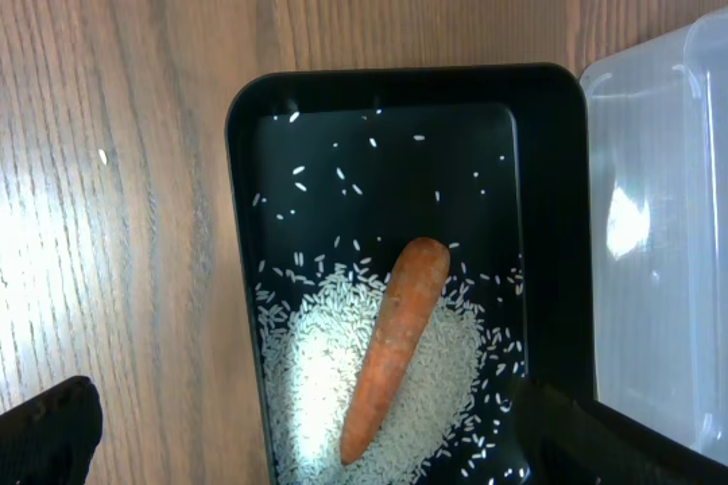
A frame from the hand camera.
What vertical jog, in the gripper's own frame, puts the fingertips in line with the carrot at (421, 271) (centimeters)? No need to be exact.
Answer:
Down: 4 centimetres.
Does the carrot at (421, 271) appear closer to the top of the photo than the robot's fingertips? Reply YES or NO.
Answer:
YES.
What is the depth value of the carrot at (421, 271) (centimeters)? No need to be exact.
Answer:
22 centimetres.
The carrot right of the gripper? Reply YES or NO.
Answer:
YES
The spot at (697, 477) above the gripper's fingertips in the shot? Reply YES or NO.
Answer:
NO.
